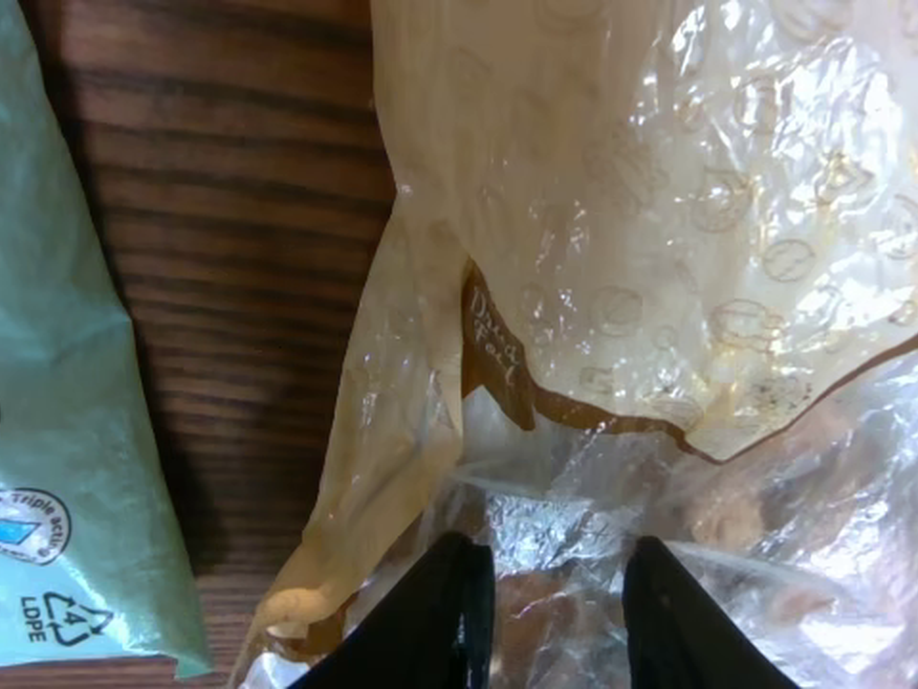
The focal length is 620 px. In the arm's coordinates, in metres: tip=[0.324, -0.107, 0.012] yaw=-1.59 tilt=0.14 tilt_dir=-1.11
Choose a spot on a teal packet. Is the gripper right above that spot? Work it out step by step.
Teal packet: pixel (64, 565)
Going straight down, the gripper lands at: (540, 528)
Gap right in the picture ≈ -0.066 m
Gap up in the picture ≈ 0.009 m, after correcting for the viewing angle (in raw pixels, the point is below the landing spot)
Picture right, in the arm's axes = (cos(yaw), sin(yaw)) = (cos(-1.59), sin(-1.59)) = (-0.019, -1.000)
Picture up, in the arm's axes = (-sin(yaw), cos(yaw)) = (1.000, -0.019)
Move = gap right · picture right + gap up · picture up = -0.066 · (-0.019, -1.000) + 0.009 · (1.000, -0.019) = (0.010, 0.066) m
Goal = tip + move = (0.324, -0.107) + (0.010, 0.066) = (0.334, -0.041) m
Distance to move = √(0.010² + 0.066²) = 0.067 m
Lined up (within 0.02 m)? 0.067 ≥ 0.02, so no
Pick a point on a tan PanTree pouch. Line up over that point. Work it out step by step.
Tan PanTree pouch: pixel (700, 345)
Going straight down, the gripper lands at: (540, 528)
Gap right in the picture ≈ 0.025 m
Gap up in the picture ≈ 0.029 m
Picture right, in the arm's axes = (cos(yaw), sin(yaw)) = (cos(-1.59), sin(-1.59)) = (-0.019, -1.000)
Picture up, in the arm's axes = (-sin(yaw), cos(yaw)) = (1.000, -0.019)
Move = gap right · picture right + gap up · picture up = 0.025 · (-0.019, -1.000) + 0.029 · (1.000, -0.019) = (0.029, -0.026) m
Goal = tip + move = (0.324, -0.107) + (0.029, -0.026) = (0.353, -0.133) m
Distance to move = √(0.029² + (-0.026)²) = 0.039 m
Lined up to begin with (within 0.02 m)? 0.039 ≥ 0.02, so no
